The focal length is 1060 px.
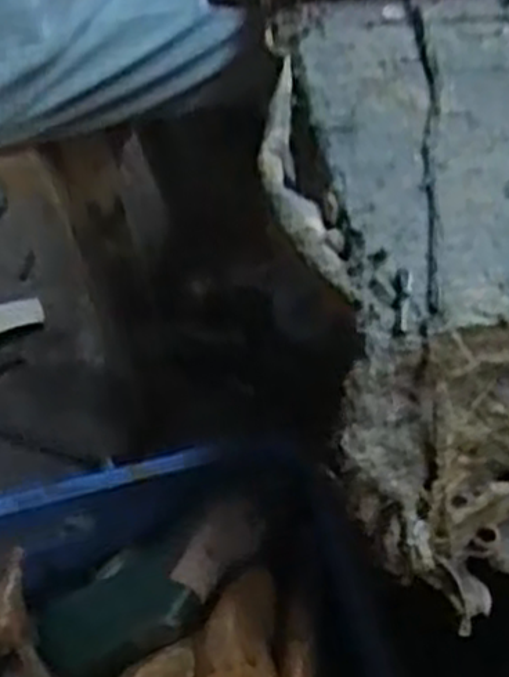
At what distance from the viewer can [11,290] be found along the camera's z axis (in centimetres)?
142.2

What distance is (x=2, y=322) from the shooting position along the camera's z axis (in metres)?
1.32

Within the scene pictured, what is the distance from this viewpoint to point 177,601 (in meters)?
0.82

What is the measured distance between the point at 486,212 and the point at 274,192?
0.09 meters

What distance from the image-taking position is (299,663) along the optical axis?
811 mm

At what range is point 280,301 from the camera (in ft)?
3.88

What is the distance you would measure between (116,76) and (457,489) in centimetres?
55.6

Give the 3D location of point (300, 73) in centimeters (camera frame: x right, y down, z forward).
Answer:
(2.1, -11.7, 49.4)

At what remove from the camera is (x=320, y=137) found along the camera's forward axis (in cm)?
45.6

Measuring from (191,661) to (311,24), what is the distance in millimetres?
471

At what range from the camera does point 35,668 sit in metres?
0.81

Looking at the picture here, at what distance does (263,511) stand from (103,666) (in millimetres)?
180

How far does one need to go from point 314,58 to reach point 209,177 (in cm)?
72.7

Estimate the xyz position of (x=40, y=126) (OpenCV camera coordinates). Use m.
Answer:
(-0.173, -0.169, 0.895)

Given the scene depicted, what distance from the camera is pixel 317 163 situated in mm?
451

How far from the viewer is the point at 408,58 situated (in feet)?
1.64

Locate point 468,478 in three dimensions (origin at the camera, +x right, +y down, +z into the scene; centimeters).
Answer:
(8.7, 5.7, 42.4)

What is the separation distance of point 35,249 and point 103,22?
0.62 m
